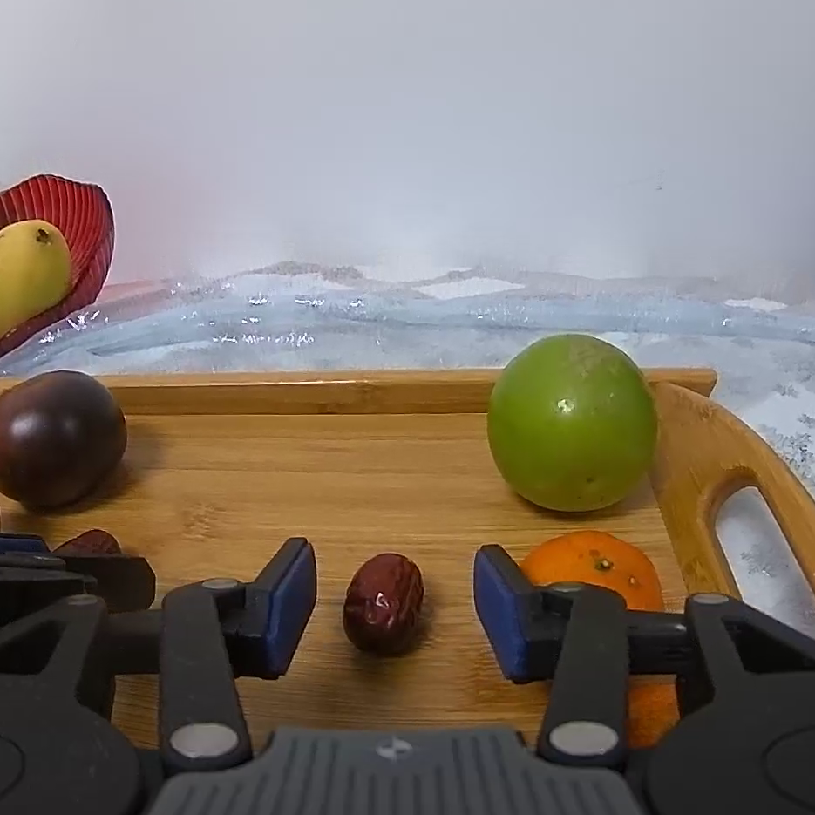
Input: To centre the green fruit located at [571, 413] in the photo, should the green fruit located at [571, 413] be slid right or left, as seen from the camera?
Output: Left
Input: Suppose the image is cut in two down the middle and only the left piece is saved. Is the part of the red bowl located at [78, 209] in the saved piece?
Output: Yes
